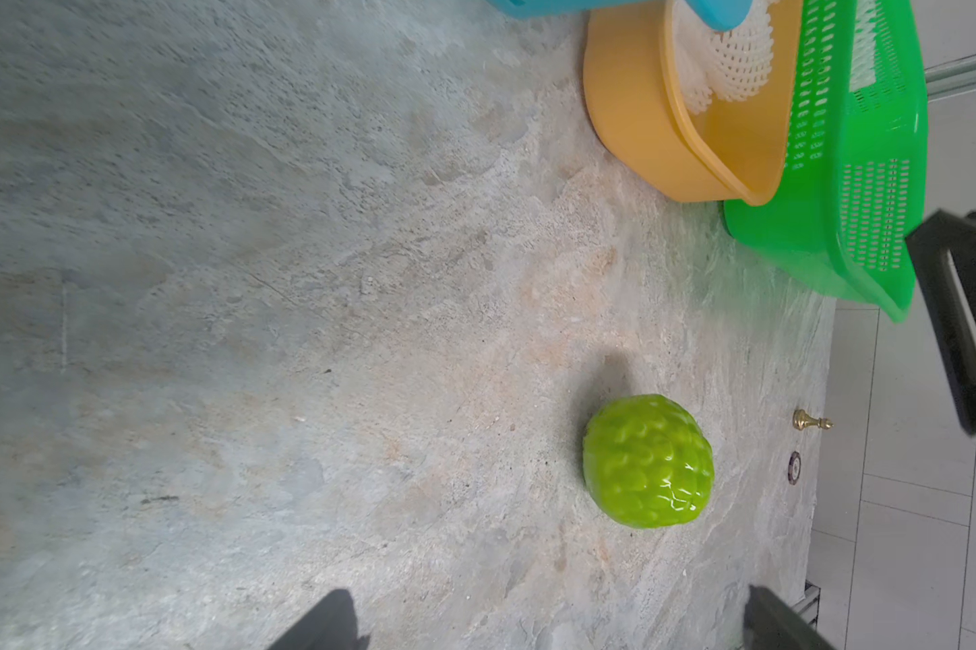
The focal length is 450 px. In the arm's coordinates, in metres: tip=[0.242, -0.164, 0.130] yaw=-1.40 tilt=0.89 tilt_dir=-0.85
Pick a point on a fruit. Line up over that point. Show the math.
Fruit: pixel (646, 450)
Going straight down, the gripper lands at: (337, 474)
Offset right in the picture ≈ 0.136 m
Offset up in the picture ≈ -0.009 m (as if seen from straight overhead; perspective puts the point's pixel above the landing spot)
Picture right, in the arm's axes = (cos(yaw), sin(yaw)) = (cos(-1.40), sin(-1.40)) = (0.170, -0.985)
Picture up, in the arm's axes = (-sin(yaw), cos(yaw)) = (0.985, 0.170)
Move = offset right · picture right + offset up · picture up = 0.136 · (0.170, -0.985) + (-0.009) · (0.985, 0.170) = (0.014, -0.135) m
Goal = tip + move = (0.242, -0.164) + (0.014, -0.135) = (0.256, -0.299) m
Length of the move = √(0.014² + (-0.135)²) = 0.136 m
Lined up before moving (within 0.02 m)? 0.136 ≥ 0.02, so no
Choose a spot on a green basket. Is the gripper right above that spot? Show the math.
Green basket: pixel (839, 217)
Going straight down, the gripper lands at: (337, 474)
Offset right in the picture ≈ 0.291 m
Offset up in the picture ≈ 0.119 m
Picture right, in the arm's axes = (cos(yaw), sin(yaw)) = (cos(-1.40), sin(-1.40)) = (0.170, -0.985)
Picture up, in the arm's axes = (-sin(yaw), cos(yaw)) = (0.985, 0.170)
Move = offset right · picture right + offset up · picture up = 0.291 · (0.170, -0.985) + 0.119 · (0.985, 0.170) = (0.167, -0.266) m
Goal = tip + move = (0.242, -0.164) + (0.167, -0.266) = (0.409, -0.430) m
Length of the move = √(0.167² + (-0.266)²) = 0.314 m
Lined up (within 0.02 m)? 0.314 ≥ 0.02, so no
